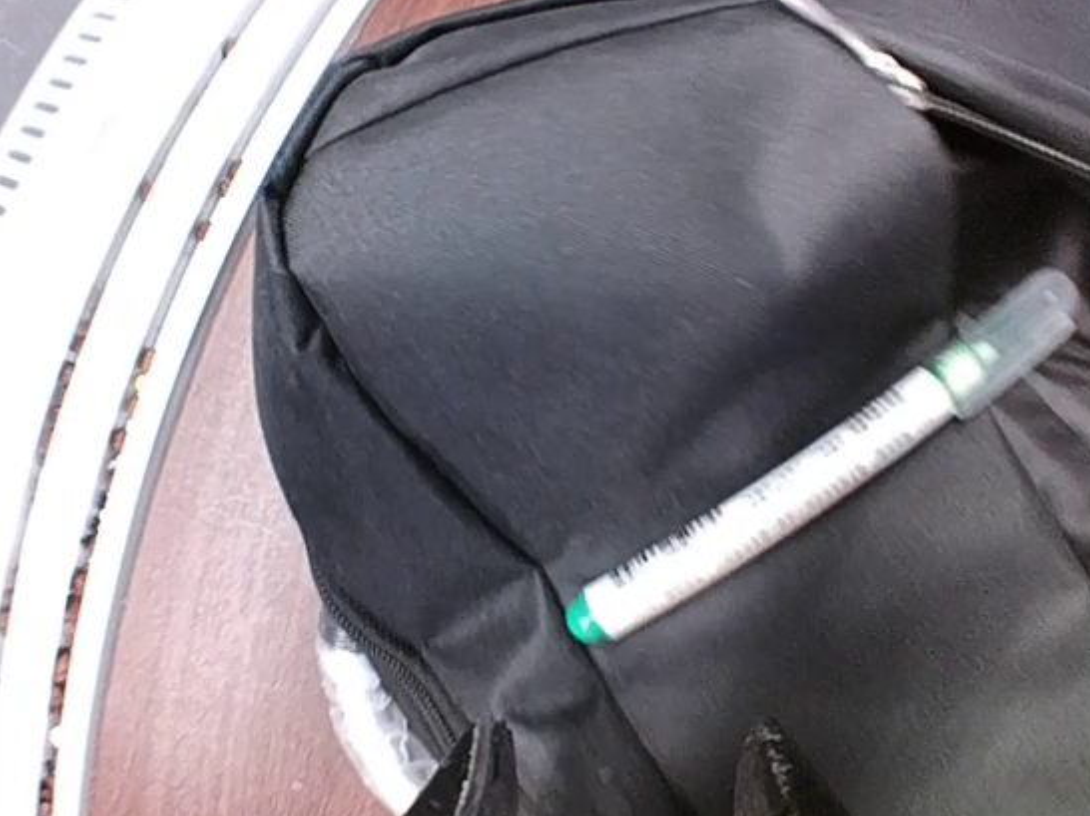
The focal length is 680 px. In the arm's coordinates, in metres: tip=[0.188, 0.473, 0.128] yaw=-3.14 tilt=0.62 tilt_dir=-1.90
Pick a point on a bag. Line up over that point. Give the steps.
Bag: at (625, 274)
Where the gripper would land: (576, 679)
Gap right in the image ≈ 0.001 m
Gap up in the image ≈ 0.074 m
Image right, in the arm's axes = (cos(yaw), sin(yaw)) = (cos(-3.14), sin(-3.14)) = (-1.000, -0.002)
Image up, in the arm's axes = (-sin(yaw), cos(yaw)) = (0.002, -1.000)
Move = gap right × image right + gap up × image up = 0.001 × (-1.000, -0.002) + 0.074 × (0.002, -1.000) = (-0.001, -0.074) m
Goal = tip + move = (0.188, 0.473) + (-0.001, -0.074) = (0.187, 0.399) m
Distance to move = √((-0.001)² + (-0.074)²) = 0.074 m
Lined up before moving (within 0.02 m)? 0.074 ≥ 0.02, so no
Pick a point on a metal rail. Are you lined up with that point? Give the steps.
Metal rail: at (106, 312)
Where the gripper would land: (576, 679)
Gap right in the image ≈ -0.153 m
Gap up in the image ≈ 0.098 m
Image right, in the arm's axes = (cos(yaw), sin(yaw)) = (cos(-3.14), sin(-3.14)) = (-1.000, -0.002)
Image up, in the arm's axes = (-sin(yaw), cos(yaw)) = (0.002, -1.000)
Move = gap right × image right + gap up × image up = -0.153 × (-1.000, -0.002) + 0.098 × (0.002, -1.000) = (0.153, -0.098) m
Goal = tip + move = (0.188, 0.473) + (0.153, -0.098) = (0.341, 0.375) m
Distance to move = √(0.153² + (-0.098)²) = 0.182 m
Lined up (within 0.02 m)? 0.182 ≥ 0.02, so no
